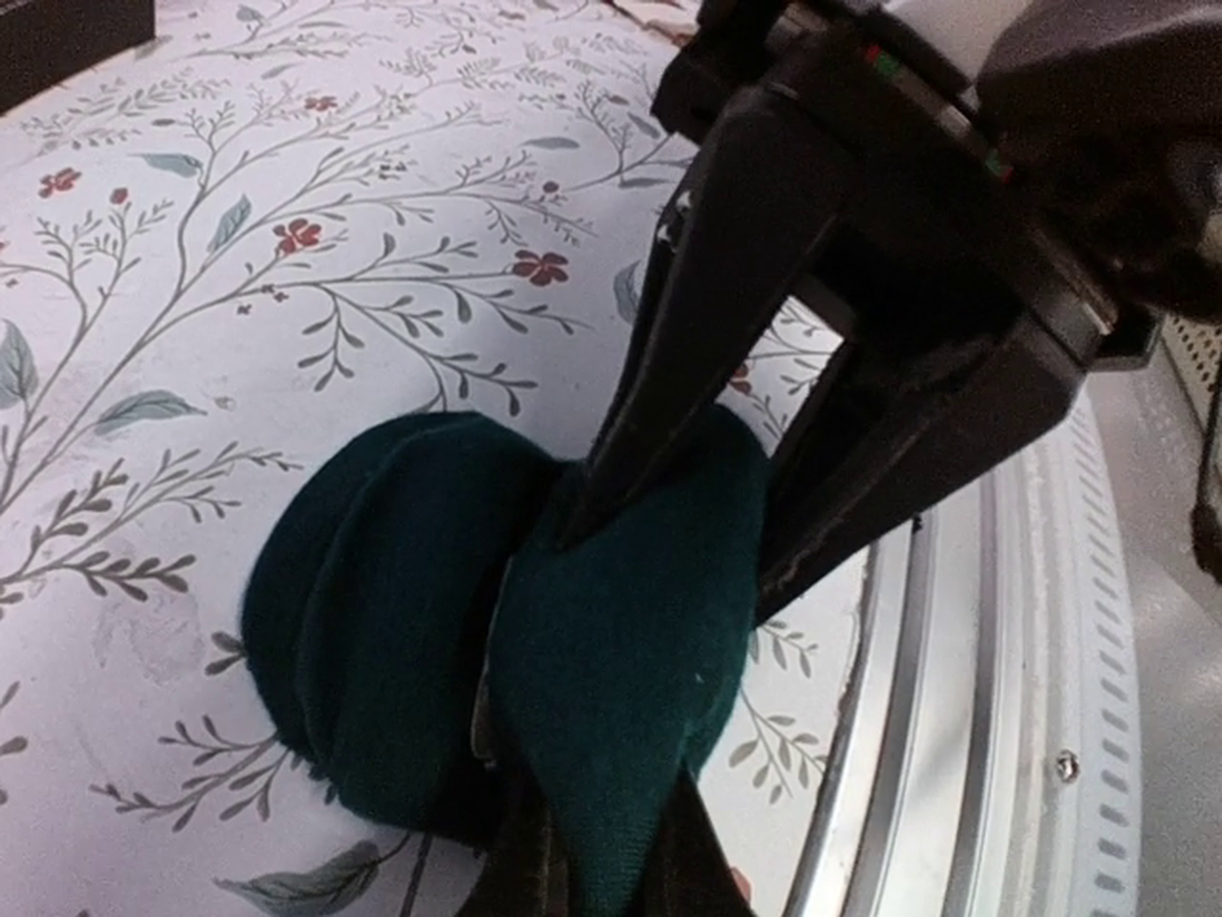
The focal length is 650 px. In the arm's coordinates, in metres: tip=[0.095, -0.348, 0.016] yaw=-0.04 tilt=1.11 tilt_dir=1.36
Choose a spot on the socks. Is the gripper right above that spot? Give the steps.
Socks: at (413, 612)
Spot straight below the gripper: (607, 779)
Error right in the image ≈ -0.033 m
Error up in the image ≈ 0.025 m
Image right, in the arm's axes = (cos(yaw), sin(yaw)) = (cos(-0.04), sin(-0.04)) = (0.999, -0.040)
Image up, in the arm's axes = (-sin(yaw), cos(yaw)) = (0.040, 0.999)
Move = error right * image right + error up * image up = -0.033 * (0.999, -0.040) + 0.025 * (0.040, 0.999) = (-0.032, 0.026) m
New position = tip + move = (0.095, -0.348) + (-0.032, 0.026) = (0.063, -0.322) m
Length of the move = sqrt((-0.032)^2 + 0.026^2) = 0.041 m
Lined up (within 0.02 m)? 0.041 >= 0.02, so no
